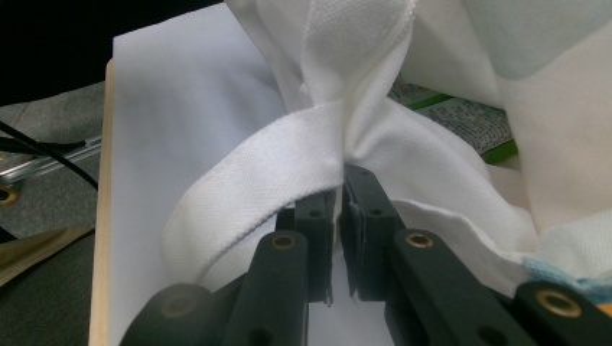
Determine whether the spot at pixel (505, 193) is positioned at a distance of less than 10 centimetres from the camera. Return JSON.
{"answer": false}

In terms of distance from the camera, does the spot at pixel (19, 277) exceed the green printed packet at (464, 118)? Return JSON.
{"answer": true}

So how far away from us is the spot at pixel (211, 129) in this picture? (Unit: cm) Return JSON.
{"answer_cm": 27.0}

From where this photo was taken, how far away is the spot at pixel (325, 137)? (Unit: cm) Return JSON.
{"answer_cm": 9.5}

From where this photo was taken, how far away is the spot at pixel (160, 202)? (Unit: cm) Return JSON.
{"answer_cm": 23.7}

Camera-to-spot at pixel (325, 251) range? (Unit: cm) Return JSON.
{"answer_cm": 8.0}

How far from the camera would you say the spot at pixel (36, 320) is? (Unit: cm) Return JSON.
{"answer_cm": 28.7}

